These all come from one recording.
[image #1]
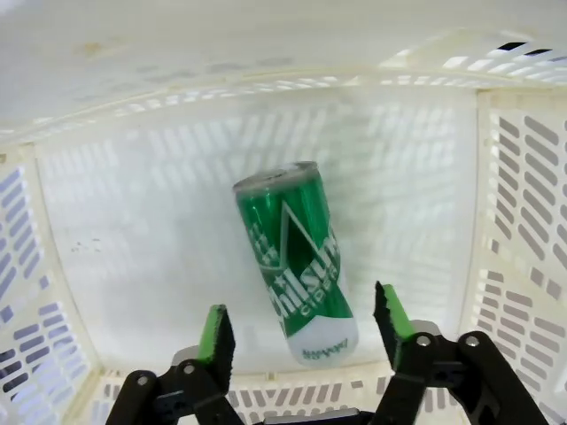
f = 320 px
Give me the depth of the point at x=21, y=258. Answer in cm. approximately 19.3 centimetres
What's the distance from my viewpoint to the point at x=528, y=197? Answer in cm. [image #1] approximately 16.1 centimetres
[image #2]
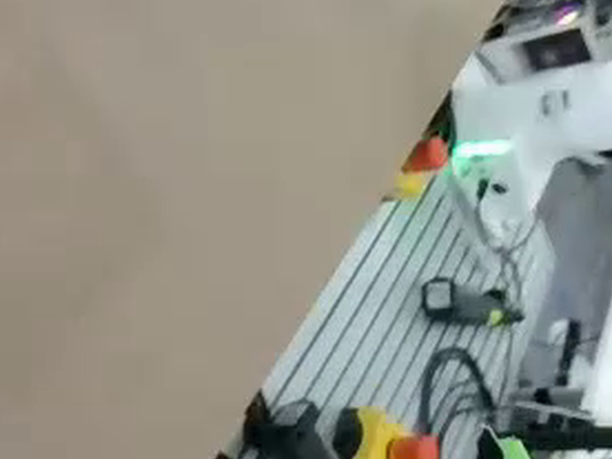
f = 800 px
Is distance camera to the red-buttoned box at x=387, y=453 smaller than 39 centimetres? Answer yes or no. no
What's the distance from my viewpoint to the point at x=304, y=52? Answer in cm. approximately 64.8 centimetres
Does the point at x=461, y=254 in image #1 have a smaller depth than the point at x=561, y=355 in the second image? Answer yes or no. yes
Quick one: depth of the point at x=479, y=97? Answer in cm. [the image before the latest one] approximately 19.1 centimetres
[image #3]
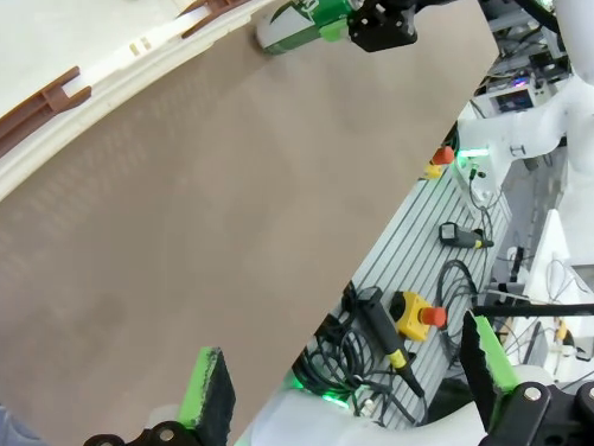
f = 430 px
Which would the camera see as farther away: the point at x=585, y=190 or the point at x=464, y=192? the point at x=585, y=190
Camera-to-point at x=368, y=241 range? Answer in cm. approximately 59.0 centimetres
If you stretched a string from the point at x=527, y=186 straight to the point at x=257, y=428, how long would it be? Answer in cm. approximately 331.7 centimetres
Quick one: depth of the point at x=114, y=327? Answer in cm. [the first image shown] approximately 25.7 centimetres
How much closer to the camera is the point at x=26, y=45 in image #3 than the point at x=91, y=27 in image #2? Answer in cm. 17.1 centimetres
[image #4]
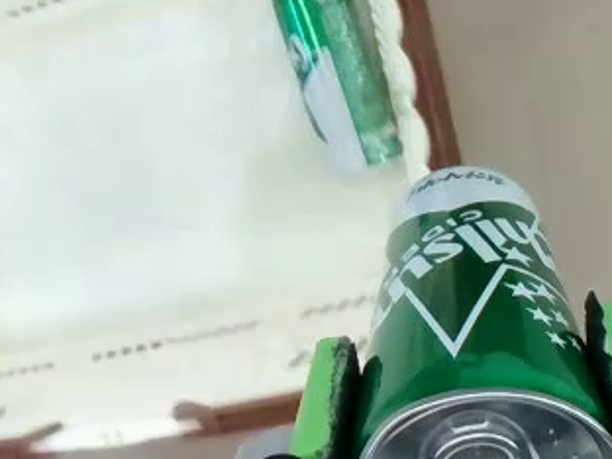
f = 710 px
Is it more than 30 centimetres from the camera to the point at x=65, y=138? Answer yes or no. yes
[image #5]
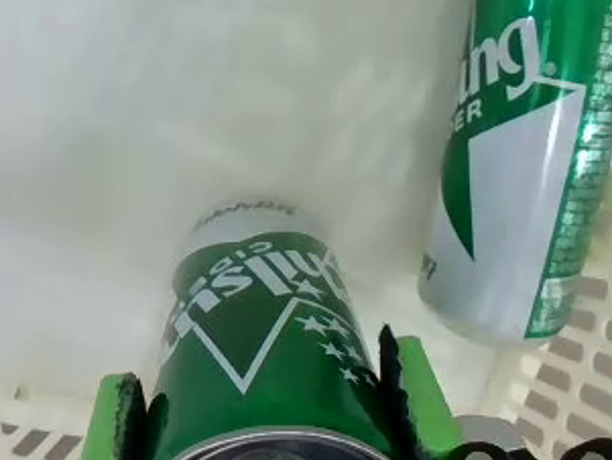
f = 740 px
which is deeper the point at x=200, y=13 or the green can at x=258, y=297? the point at x=200, y=13
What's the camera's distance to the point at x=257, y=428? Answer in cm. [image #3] approximately 58.3 centimetres
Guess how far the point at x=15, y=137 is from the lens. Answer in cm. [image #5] approximately 23.0 centimetres
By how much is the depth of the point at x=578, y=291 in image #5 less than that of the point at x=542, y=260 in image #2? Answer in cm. 106.2 centimetres
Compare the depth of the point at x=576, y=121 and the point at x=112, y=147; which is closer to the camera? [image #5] the point at x=576, y=121
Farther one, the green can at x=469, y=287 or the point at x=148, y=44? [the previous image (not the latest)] the point at x=148, y=44
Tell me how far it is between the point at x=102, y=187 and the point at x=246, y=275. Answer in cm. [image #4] approximately 12.4 centimetres
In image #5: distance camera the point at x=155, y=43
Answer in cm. approximately 22.6 centimetres
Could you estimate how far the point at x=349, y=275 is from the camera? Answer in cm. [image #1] approximately 24.0 centimetres
